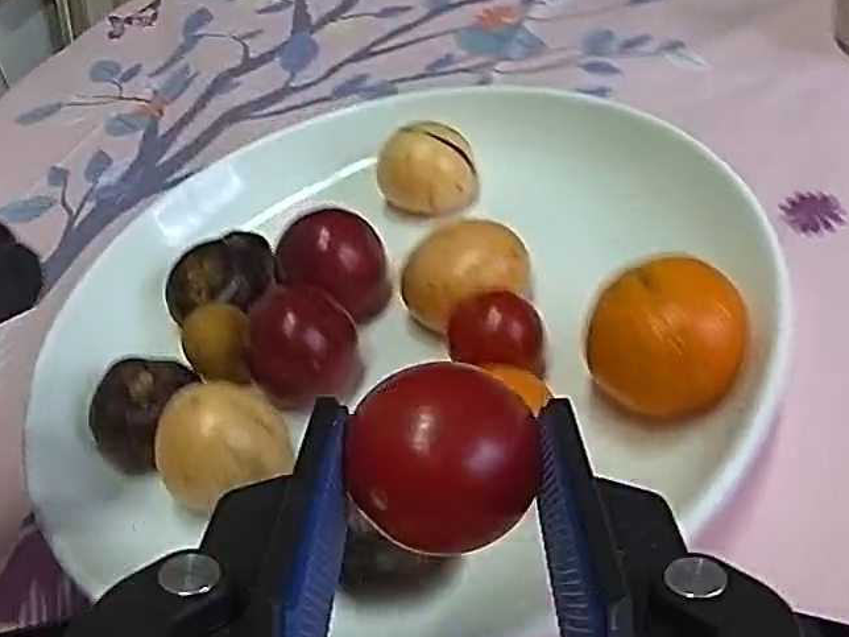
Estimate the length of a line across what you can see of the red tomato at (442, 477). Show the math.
Actual span ≈ 2.9 cm
Opposite edges: (442, 362), (442, 557)
Apparent span = 557 - 362 = 195 px
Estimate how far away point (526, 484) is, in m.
0.111
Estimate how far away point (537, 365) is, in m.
0.239
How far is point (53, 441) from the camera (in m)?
0.243
